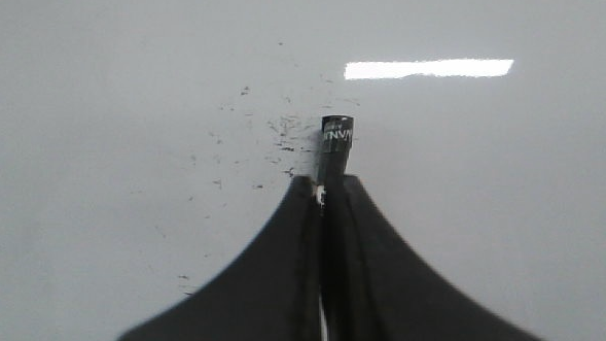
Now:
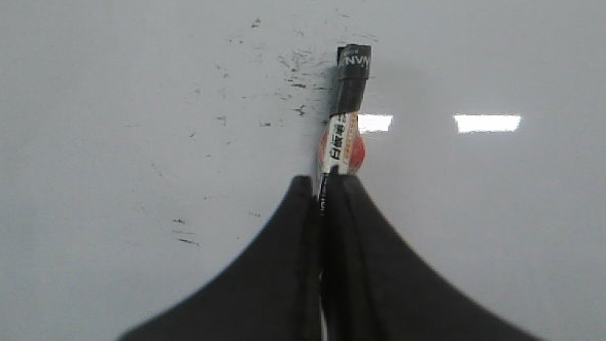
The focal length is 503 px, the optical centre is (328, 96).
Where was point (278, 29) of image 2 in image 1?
[266, 96]
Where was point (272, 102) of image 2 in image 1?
[263, 165]
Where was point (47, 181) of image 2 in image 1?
[61, 246]
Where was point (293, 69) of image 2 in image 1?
[282, 134]
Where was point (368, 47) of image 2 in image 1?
[351, 119]
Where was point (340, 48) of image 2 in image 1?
[324, 118]
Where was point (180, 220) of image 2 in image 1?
[184, 276]
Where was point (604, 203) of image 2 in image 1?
[567, 245]
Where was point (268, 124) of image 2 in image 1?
[260, 186]
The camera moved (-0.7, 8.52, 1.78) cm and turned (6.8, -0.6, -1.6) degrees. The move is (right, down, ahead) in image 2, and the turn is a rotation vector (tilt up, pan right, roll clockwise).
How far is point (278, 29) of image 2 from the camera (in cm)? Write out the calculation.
Same point in image 1: (266, 96)
Lens distortion: small
Corrected for the turn = (266, 96) rotated by (-6.8, 0.6, 1.6) degrees = (270, 154)
Disparity in y = 154 - 29 = 125 px
Pixels from centre = 154 - 96 = 58 px
Depth = (focal length · move down - pixels from centre · move ahead) / disparity = (503 · 8.52 - 58 · 1.78) / 125 = (4285.56 - 103.24) / 125 = 4182.32 / 125 = 33.5 cm
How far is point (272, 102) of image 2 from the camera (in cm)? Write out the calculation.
Same point in image 1: (263, 165)
Lens distortion: small
Corrected for the turn = (263, 165) rotated by (-6.8, 0.6, 1.6) degrees = (264, 225)
Disparity in y = 225 - 102 = 123 px
Pixels from centre = 225 - 96 = 129 px
Depth = (focal length · move down - pixels from centre · move ahead) / disparity = (503 · 8.52 - 129 · 1.78) / 123 = (4285.56 - 229.62) / 123 = 4055.94 / 123 = 33.0 cm
